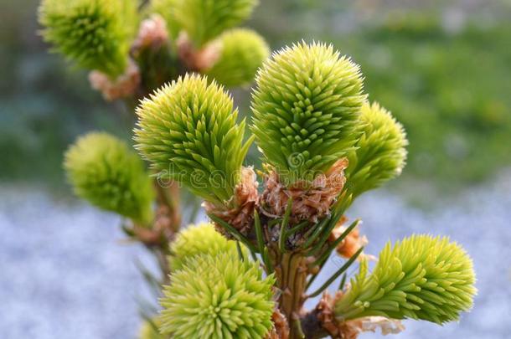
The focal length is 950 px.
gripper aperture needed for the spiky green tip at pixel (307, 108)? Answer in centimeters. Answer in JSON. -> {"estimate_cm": 1.8}
